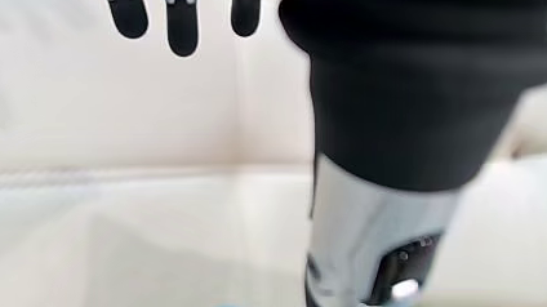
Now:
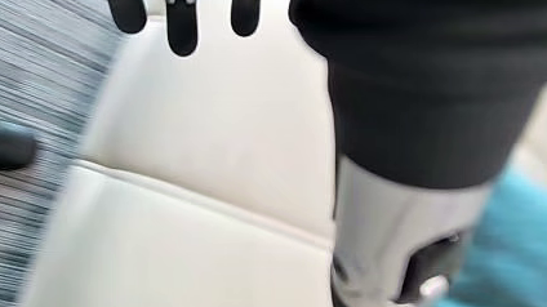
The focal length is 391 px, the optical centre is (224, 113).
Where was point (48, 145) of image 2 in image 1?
out of view
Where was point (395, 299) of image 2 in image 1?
on the gripper
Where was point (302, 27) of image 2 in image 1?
on the gripper
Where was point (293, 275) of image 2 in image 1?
out of view
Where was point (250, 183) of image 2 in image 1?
out of view
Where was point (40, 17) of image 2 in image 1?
out of view
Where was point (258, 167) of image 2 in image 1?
out of view
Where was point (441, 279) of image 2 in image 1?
on the gripper
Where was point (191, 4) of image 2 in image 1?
on the gripper
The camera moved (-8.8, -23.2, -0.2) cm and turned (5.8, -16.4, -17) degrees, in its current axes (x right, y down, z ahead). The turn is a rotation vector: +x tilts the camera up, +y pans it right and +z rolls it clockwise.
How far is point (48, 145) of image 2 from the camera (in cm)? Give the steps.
Match in image 1: out of view, so can't triangulate
Estimated depth ≈ 58.7 cm
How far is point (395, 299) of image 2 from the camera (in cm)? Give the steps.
Match in image 1: it moves with the camera, so can't triangulate
Estimated depth ≈ 7.9 cm
